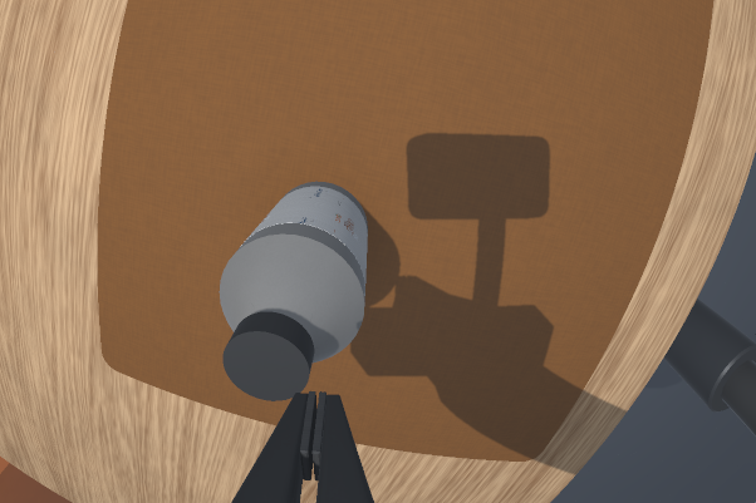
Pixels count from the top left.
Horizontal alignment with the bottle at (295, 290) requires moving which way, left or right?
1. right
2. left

2

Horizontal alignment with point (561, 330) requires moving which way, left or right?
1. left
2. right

2

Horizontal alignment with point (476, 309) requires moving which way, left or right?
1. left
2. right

2

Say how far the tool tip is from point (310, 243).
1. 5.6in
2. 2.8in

2

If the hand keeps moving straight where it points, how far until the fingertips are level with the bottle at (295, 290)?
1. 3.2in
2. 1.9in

2

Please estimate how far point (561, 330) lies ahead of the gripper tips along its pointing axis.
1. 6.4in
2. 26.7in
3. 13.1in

1

